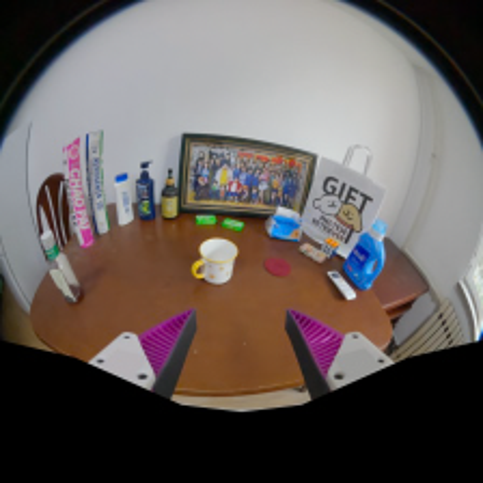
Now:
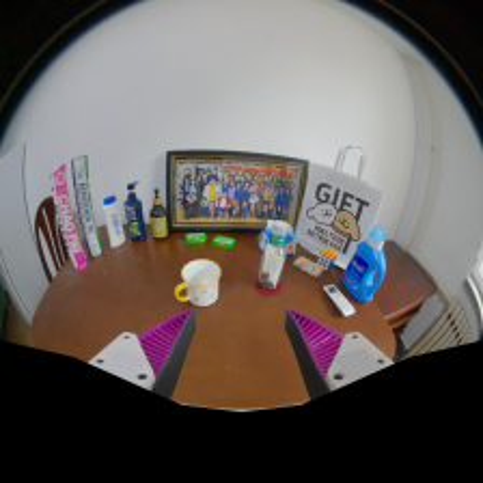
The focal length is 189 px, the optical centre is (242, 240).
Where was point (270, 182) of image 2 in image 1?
[279, 171]
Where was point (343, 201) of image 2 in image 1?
[349, 195]
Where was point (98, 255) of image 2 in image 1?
[105, 233]
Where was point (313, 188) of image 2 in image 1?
[321, 180]
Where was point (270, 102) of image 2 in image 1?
[285, 96]
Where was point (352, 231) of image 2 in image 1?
[355, 223]
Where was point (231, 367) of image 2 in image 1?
[247, 342]
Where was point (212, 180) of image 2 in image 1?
[224, 164]
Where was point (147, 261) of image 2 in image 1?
[158, 240]
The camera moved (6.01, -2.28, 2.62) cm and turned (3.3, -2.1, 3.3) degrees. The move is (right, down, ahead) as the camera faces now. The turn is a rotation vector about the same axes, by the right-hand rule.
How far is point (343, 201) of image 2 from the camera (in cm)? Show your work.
In image 1: (349, 195)
Lens distortion: too large to triangulate
Depth by eye ≈ 58.5 cm
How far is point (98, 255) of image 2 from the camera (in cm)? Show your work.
In image 1: (105, 233)
Lens distortion: too large to triangulate
Depth by eye ≈ 56.8 cm
